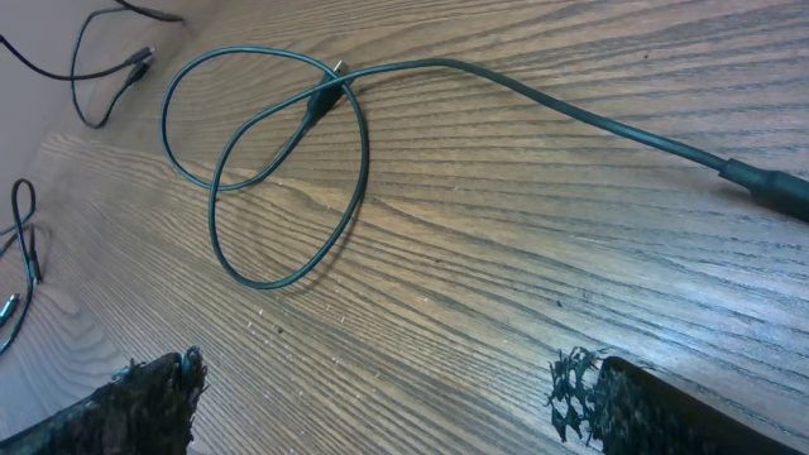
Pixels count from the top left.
Q: Before grasping the plug at 326,96, what lateral and vertical alignment move is needed?
A: Left by 5.1 cm, up by 3.6 cm
Q: What advance is still needed to bring the fingertips level with the plug at 326,96?
A: Approx. 21.4 cm
